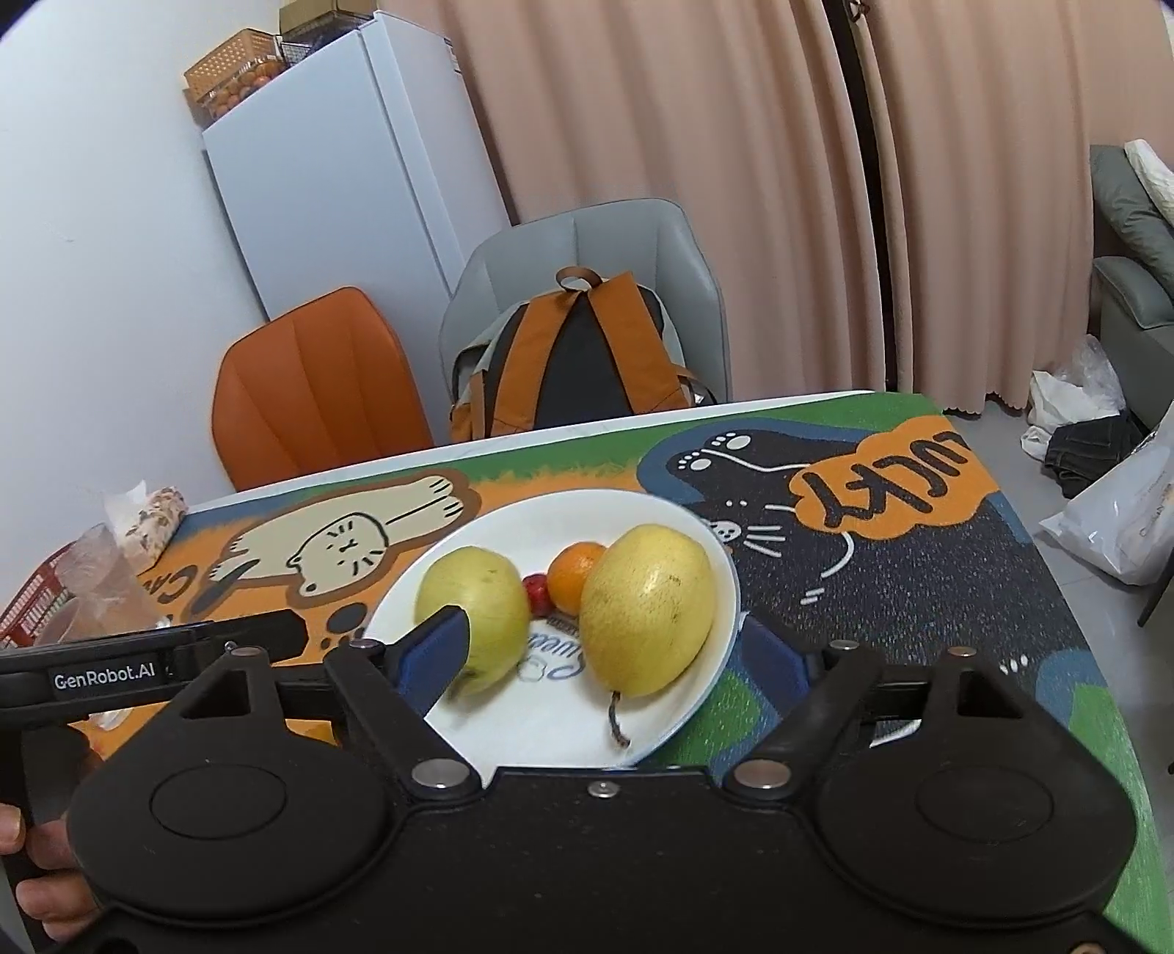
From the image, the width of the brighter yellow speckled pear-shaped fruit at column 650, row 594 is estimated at 6.0 cm.
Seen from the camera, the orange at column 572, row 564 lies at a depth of 28.4 cm.
